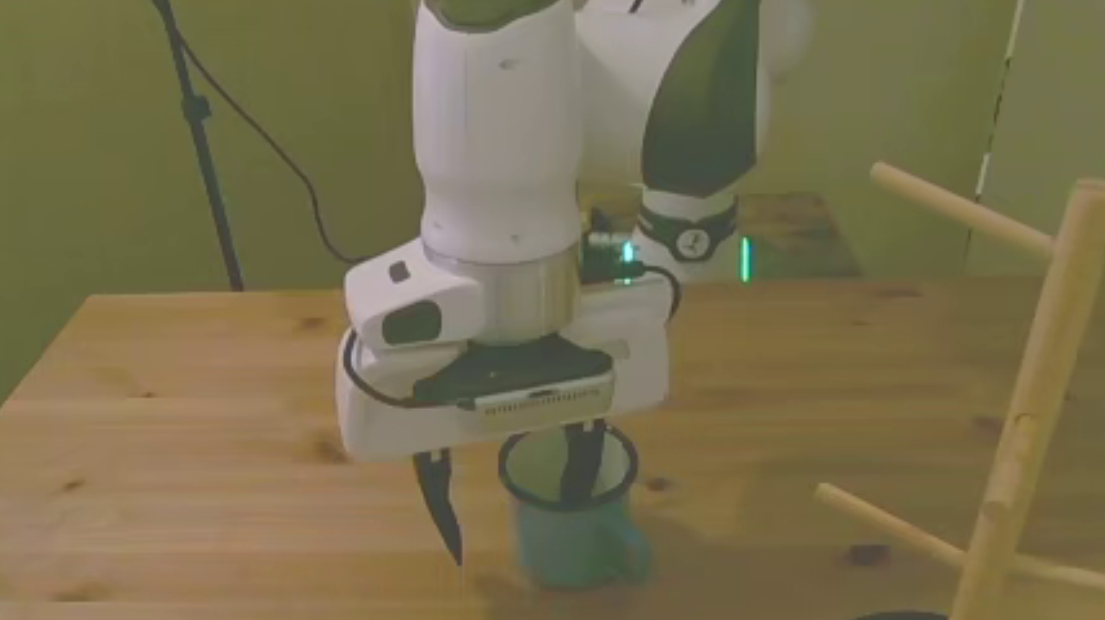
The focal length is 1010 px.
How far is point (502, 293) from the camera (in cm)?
52.3
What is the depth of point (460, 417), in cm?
58.3
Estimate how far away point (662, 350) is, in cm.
60.2
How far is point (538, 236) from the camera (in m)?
0.515
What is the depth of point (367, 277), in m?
0.554
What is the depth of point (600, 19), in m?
0.557
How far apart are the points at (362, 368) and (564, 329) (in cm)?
11.6
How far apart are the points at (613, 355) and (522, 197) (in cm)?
13.2
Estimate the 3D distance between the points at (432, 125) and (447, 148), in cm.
1.4
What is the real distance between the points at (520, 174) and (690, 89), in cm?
10.6
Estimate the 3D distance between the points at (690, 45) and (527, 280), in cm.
15.1
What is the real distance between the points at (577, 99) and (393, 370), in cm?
17.7
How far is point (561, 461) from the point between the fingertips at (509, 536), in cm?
6.3
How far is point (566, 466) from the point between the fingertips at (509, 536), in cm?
6.6
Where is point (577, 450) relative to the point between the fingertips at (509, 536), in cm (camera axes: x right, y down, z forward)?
4.3, -5.9, -3.2
